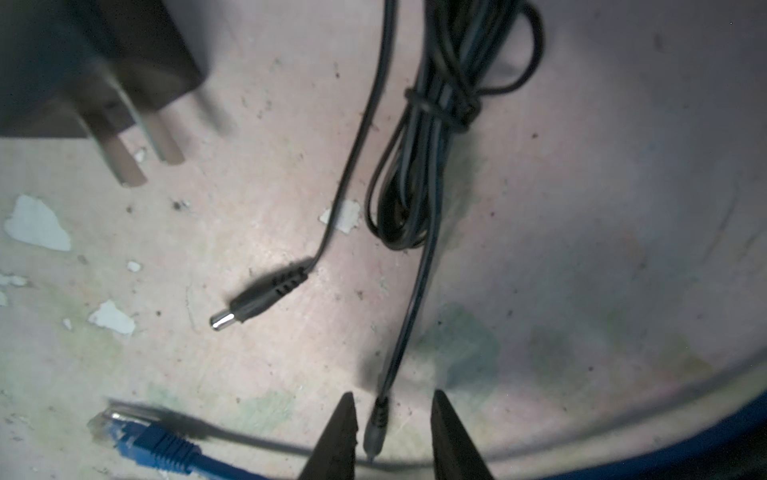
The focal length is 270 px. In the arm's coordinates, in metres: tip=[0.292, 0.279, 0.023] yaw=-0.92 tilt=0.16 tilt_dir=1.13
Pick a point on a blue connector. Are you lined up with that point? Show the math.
Blue connector: at (148, 444)
Going straight down, the gripper lands at: (388, 386)
Offset right in the picture ≈ -0.095 m
Offset up in the picture ≈ -0.024 m
Picture right, in the arm's axes = (cos(yaw), sin(yaw)) = (cos(-0.92), sin(-0.92)) = (0.606, -0.796)
Picture up, in the arm's axes = (-sin(yaw), cos(yaw)) = (0.796, 0.606)
Move = offset right · picture right + offset up · picture up = -0.095 · (0.606, -0.796) + (-0.024) · (0.796, 0.606) = (-0.077, 0.061) m
Target = tip + move = (0.292, 0.279) + (-0.077, 0.061) = (0.215, 0.340) m
Length of the move = √((-0.077)² + 0.061²) = 0.098 m
Lined up (within 0.02 m)? 0.098 ≥ 0.02, so no
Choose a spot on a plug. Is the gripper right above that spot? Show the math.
Plug: at (278, 284)
Going straight down, the gripper lands at: (388, 386)
Offset right in the picture ≈ -0.034 m
Offset up in the picture ≈ 0.041 m
Picture right, in the arm's axes = (cos(yaw), sin(yaw)) = (cos(-0.92), sin(-0.92)) = (0.606, -0.796)
Picture up, in the arm's axes = (-sin(yaw), cos(yaw)) = (0.796, 0.606)
Move = offset right · picture right + offset up · picture up = -0.034 · (0.606, -0.796) + 0.041 · (0.796, 0.606) = (0.012, 0.052) m
Target = tip + move = (0.292, 0.279) + (0.012, 0.052) = (0.304, 0.331) m
Length of the move = √(0.012² + 0.052²) = 0.053 m
Lined up (within 0.02 m)? 0.053 ≥ 0.02, so no
